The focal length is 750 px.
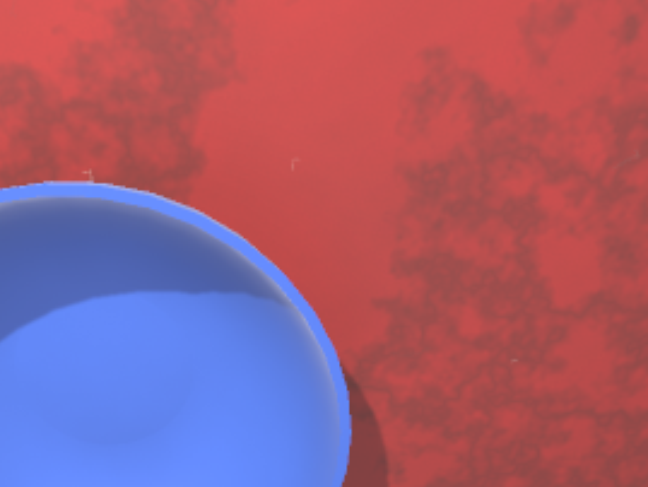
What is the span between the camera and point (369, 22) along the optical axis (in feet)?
0.72

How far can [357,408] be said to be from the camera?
260 millimetres

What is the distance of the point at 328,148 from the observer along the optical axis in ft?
0.75

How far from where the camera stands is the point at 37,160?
217 mm

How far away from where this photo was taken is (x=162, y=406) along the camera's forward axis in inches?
9.67

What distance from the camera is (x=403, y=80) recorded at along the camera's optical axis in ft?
0.74

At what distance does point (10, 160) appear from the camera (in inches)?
8.50

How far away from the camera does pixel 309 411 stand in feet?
0.74

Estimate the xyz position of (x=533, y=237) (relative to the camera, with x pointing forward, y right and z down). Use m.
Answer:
(0.247, 0.064, -0.001)

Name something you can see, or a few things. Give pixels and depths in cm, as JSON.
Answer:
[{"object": "bowl", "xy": [73, 396], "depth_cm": 24.0}]

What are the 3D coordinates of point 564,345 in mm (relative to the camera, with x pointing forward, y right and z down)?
(262, 79, 35)
